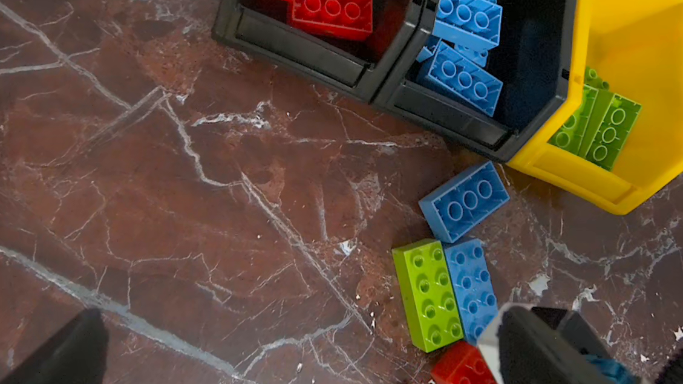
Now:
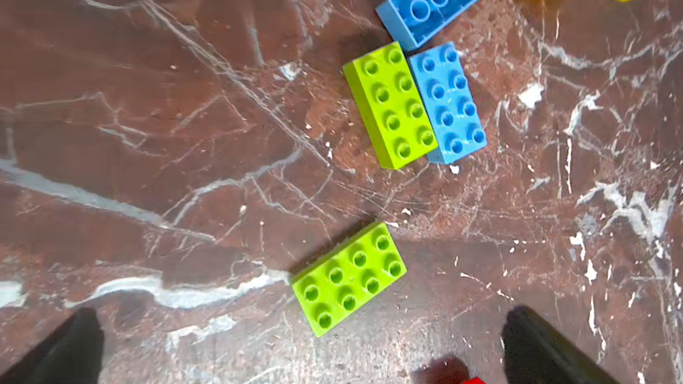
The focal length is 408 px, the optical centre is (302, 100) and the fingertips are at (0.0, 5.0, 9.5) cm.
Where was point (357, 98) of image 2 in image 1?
[400, 279]
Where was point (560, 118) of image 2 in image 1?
[563, 307]
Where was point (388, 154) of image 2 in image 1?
[422, 338]
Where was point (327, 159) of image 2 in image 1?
[370, 327]
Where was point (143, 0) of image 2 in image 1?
[243, 180]
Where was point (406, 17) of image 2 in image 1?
[443, 215]
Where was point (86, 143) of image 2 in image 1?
[185, 296]
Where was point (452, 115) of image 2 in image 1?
[477, 303]
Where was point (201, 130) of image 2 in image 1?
[273, 293]
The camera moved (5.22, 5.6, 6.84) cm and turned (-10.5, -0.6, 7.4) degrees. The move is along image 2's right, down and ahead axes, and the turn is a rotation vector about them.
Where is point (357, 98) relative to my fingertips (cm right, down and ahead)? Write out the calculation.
Match in image 1: (400, 279)
Lens distortion: small, but non-square pixels can throw off triangulation
Depth by eye ≈ 24.6 cm
Right of the camera = (x - centre x) × depth / focal length = (357 - 302) × 24.6 / 408 = 3.3 cm
Down from the camera = (y - centre y) × depth / focal length = (98 - 100) × 24.6 / 408 = -0.1 cm
Offset = (right, down, depth) - fingertips = (3.3, -0.1, 24.6) - (0.0, 5.0, 9.5) = (3.3, -5.1, 15.1) cm
Would the fingertips close on that exact spot? no
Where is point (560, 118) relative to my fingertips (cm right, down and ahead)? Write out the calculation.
Match in image 1: (563, 307)
Lens distortion: small, but non-square pixels can throw off triangulation
Depth by eye ≈ 28.9 cm
Right of the camera = (x - centre x) × depth / focal length = (560 - 302) × 28.9 / 408 = 18.3 cm
Down from the camera = (y - centre y) × depth / focal length = (118 - 100) × 28.9 / 408 = 1.3 cm
Offset = (right, down, depth) - fingertips = (18.3, 1.3, 28.9) - (0.0, 5.0, 9.5) = (18.3, -3.7, 19.4) cm
Would the fingertips close on that exact spot? no
